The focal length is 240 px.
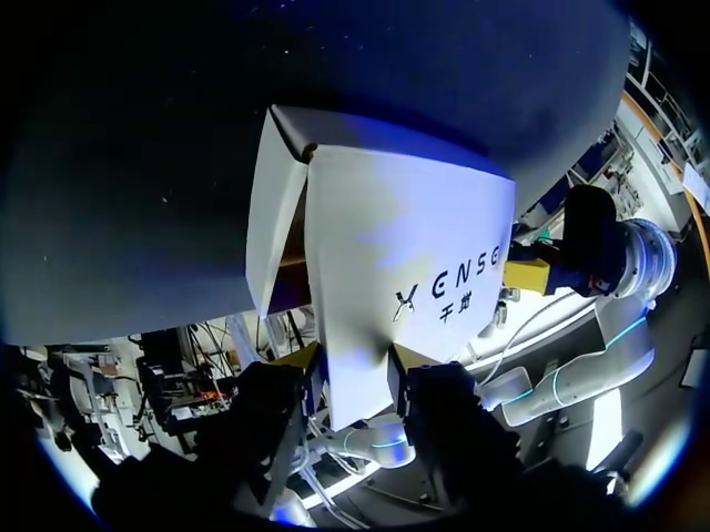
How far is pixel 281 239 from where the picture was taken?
9.4 centimetres

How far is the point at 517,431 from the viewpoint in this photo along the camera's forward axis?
2.38m

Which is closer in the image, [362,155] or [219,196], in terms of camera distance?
[362,155]

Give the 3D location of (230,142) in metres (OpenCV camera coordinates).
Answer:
(-0.055, -0.051, 0.082)

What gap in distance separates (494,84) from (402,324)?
0.17 meters

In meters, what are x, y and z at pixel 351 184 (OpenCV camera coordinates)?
(-0.002, -0.026, 0.077)

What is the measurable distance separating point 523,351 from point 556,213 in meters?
2.93

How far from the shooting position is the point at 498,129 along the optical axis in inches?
6.03

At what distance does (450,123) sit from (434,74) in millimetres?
46

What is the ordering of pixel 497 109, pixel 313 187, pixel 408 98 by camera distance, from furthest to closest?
pixel 497 109, pixel 408 98, pixel 313 187

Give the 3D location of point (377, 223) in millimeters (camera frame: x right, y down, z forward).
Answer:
(8, -15, 91)

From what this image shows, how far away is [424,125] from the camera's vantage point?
12.5 centimetres

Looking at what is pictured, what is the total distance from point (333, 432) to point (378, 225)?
1.01 m

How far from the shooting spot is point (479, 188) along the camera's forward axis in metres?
0.13

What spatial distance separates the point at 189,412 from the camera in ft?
8.23

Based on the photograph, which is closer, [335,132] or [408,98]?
[335,132]

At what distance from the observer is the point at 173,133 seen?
62 millimetres

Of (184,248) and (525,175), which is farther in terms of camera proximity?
(525,175)

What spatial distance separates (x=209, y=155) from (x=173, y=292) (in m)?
0.13

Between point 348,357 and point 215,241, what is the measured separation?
4.18 inches

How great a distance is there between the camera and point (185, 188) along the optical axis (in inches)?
3.43

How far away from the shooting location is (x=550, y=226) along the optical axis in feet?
10.18

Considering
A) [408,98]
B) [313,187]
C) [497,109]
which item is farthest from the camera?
[497,109]
